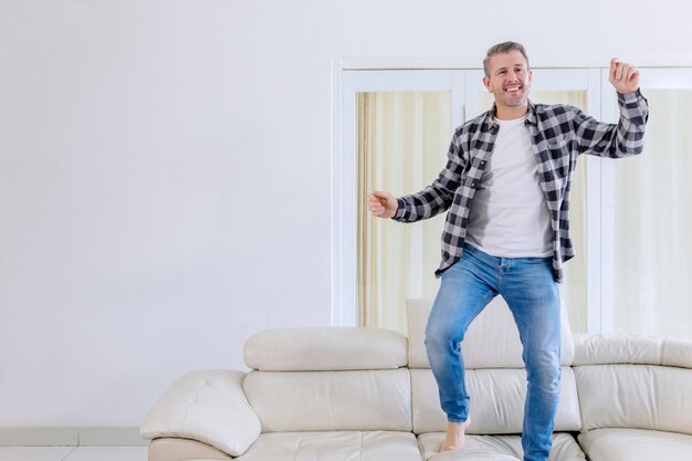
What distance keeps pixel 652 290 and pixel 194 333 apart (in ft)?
7.62

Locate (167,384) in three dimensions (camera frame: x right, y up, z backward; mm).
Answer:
(-895, -770, -3566)

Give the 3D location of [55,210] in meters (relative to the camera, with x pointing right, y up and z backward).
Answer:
(-1.46, 0.10, -3.57)

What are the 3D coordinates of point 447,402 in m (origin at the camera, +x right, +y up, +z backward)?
(0.35, -0.59, -2.45)

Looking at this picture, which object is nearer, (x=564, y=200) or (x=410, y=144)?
(x=564, y=200)

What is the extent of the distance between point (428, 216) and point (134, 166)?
166 centimetres

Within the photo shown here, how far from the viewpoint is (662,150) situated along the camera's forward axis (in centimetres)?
360

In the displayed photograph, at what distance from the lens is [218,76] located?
3.53 metres

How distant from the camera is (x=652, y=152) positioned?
3.60 m

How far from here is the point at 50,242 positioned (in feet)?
11.7

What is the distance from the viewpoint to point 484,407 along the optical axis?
2666mm

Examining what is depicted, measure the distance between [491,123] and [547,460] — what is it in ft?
3.88

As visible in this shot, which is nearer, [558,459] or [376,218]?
[558,459]

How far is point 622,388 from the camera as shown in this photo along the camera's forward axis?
2703mm

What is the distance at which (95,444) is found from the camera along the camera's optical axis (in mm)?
3553

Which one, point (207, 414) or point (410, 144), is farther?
point (410, 144)

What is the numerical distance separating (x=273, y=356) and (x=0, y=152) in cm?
188

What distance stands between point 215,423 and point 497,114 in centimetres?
145

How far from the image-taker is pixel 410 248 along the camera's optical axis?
12.0 feet

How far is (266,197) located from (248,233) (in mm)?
205

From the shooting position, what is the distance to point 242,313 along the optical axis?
355 centimetres
